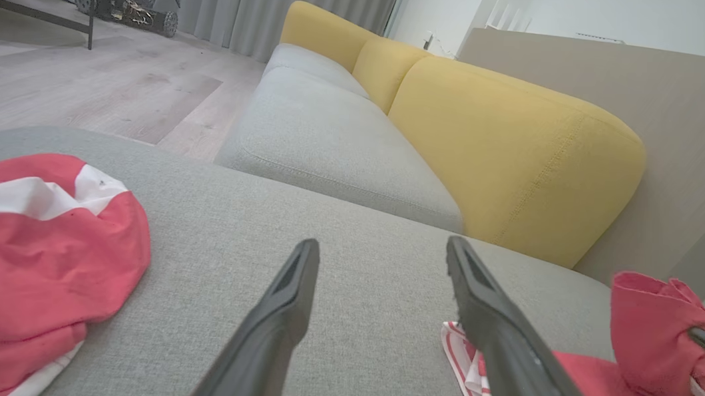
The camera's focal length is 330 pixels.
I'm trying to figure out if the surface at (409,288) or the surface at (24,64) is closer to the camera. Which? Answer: surface at (409,288)
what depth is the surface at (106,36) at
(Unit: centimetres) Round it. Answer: 216
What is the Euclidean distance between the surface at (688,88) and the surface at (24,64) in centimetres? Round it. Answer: 225
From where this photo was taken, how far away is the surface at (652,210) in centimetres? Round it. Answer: 70
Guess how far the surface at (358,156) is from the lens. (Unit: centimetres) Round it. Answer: 74
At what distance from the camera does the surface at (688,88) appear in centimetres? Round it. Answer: 70
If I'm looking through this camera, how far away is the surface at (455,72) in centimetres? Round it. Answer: 116
